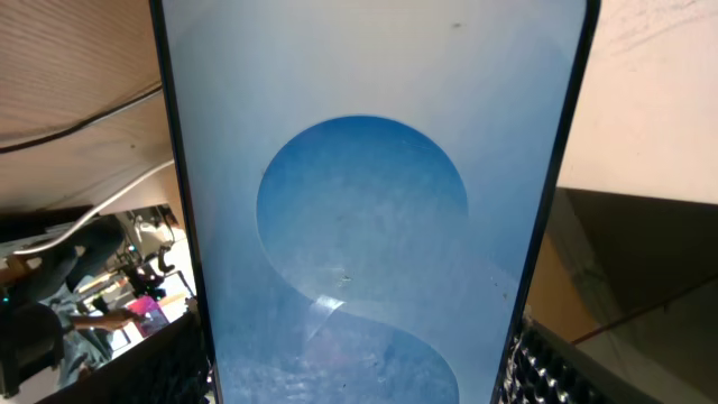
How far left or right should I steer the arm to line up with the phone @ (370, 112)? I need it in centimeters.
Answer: Right 0.3 centimetres
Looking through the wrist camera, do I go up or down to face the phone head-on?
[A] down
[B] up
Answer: B
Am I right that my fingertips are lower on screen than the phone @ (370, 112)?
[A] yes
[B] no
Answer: A
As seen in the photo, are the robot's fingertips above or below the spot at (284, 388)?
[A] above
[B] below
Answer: A
